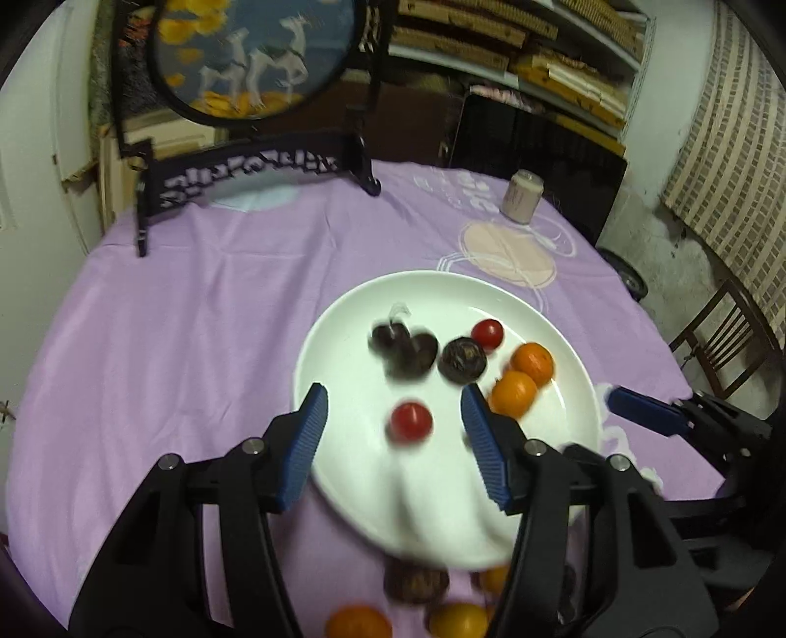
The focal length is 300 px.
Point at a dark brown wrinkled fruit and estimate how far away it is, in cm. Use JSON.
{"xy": [462, 362], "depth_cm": 23.6}
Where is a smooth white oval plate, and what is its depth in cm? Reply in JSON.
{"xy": [418, 501], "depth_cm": 17.2}
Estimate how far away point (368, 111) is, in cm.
42.2
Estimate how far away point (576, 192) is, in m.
1.206
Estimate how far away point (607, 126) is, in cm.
105.1
